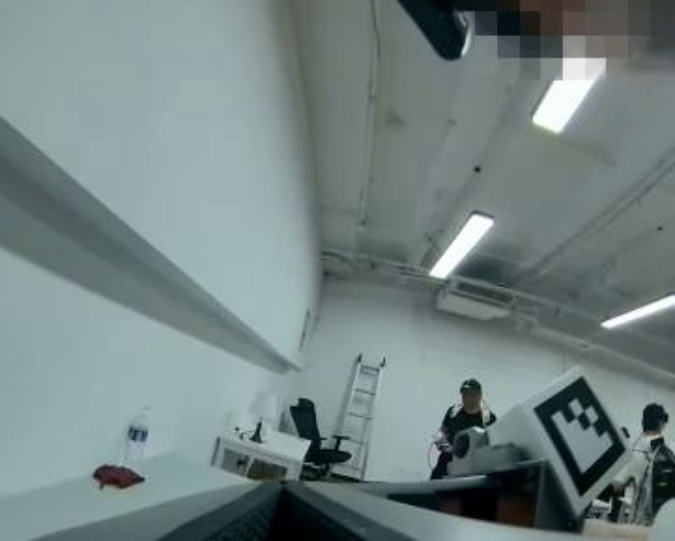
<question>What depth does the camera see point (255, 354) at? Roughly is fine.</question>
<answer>2.01 metres</answer>
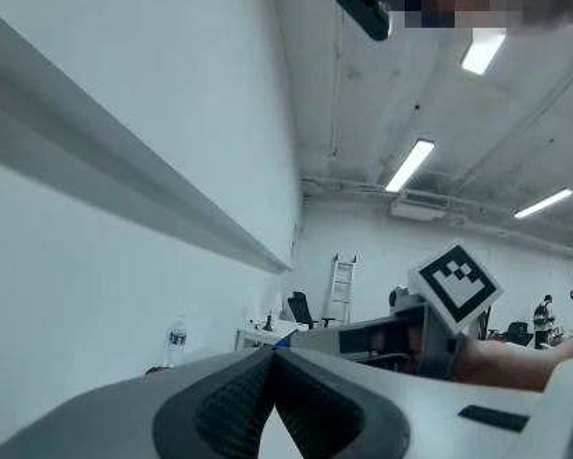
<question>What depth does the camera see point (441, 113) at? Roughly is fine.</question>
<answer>1.99 metres</answer>
